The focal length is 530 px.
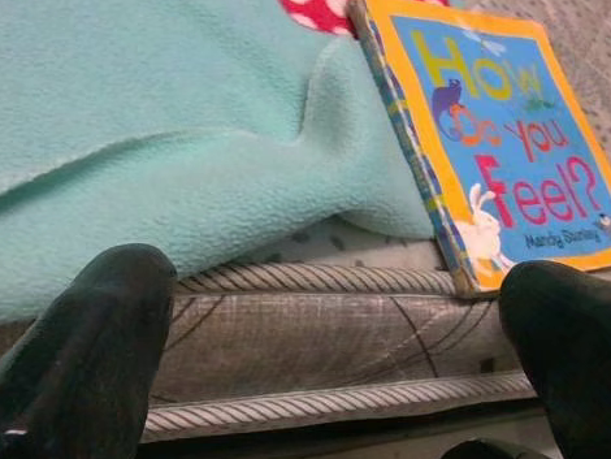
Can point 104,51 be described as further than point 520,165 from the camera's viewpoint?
No

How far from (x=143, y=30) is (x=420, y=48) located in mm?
159

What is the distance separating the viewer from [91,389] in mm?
65

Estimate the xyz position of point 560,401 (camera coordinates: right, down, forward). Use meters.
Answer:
(0.040, 0.027, 0.081)

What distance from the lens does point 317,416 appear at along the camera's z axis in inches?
9.90

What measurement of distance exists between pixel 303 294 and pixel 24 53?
0.448 ft

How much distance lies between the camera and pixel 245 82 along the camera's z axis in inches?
9.24

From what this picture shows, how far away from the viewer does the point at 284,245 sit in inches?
8.22

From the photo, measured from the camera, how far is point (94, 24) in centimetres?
21.7

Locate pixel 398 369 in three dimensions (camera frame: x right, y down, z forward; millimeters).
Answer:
(45, 68, 250)

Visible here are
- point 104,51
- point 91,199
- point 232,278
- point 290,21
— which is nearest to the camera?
point 91,199

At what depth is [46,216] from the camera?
15.8 cm

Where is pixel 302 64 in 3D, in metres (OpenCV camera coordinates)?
(-0.001, -0.080, 0.257)

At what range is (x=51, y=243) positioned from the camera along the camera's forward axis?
0.509 ft

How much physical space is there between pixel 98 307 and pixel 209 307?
0.387 feet

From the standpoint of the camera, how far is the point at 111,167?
17.7 centimetres

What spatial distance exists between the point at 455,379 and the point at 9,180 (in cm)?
22.6

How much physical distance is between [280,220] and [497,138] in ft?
0.56

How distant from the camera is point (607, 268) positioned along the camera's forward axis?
0.979ft

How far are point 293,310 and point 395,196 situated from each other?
67 mm

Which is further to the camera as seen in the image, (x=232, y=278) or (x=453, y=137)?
(x=453, y=137)

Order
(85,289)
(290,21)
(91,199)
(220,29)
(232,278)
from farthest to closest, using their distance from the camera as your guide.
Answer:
(290,21), (220,29), (232,278), (91,199), (85,289)

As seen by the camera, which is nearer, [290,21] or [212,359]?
[212,359]
